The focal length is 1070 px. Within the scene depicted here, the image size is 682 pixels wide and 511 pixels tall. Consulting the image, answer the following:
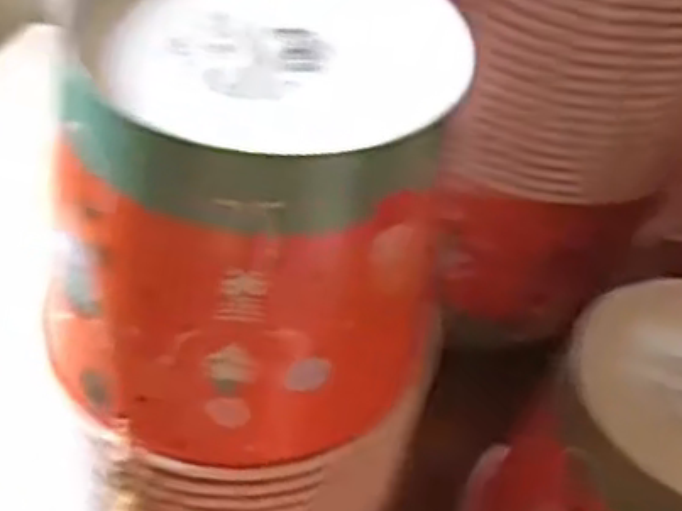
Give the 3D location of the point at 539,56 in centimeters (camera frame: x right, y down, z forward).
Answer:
(8.9, -9.0, 50.1)

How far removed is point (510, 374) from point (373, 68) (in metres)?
0.308

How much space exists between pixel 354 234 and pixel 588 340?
0.176 m

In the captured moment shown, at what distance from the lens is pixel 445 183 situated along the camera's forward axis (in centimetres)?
54.6

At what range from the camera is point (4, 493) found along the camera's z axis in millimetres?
783

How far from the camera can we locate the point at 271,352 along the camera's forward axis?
0.355 meters

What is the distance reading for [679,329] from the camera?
0.491m

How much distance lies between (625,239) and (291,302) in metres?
0.367

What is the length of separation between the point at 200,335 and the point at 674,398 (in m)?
0.224

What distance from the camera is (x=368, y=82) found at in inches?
13.64

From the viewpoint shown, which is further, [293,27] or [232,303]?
[293,27]

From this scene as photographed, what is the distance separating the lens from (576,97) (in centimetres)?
50.8

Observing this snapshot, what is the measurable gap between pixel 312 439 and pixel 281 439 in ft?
0.051

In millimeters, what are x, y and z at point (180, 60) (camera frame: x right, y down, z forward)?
(-52, -62, 343)

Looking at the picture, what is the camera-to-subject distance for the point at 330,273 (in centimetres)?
34.7

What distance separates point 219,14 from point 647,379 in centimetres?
24.1

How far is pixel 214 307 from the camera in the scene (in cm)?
33.6

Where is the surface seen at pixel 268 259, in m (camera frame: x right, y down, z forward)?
(-0.022, 0.001, 0.327)

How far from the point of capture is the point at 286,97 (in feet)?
1.113
